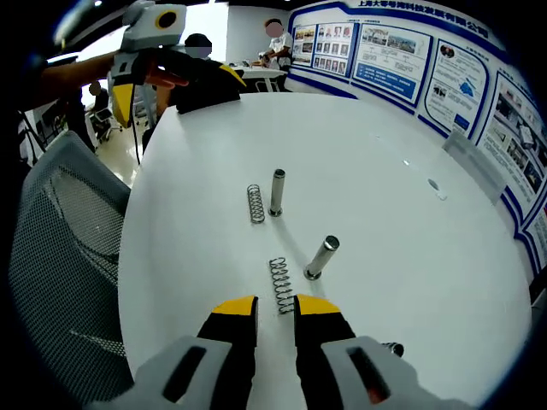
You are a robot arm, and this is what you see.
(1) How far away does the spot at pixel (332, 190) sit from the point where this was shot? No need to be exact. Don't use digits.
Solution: twenty-five centimetres
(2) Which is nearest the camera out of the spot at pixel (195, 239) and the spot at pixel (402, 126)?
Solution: the spot at pixel (195, 239)
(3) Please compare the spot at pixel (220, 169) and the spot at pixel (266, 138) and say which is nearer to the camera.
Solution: the spot at pixel (220, 169)
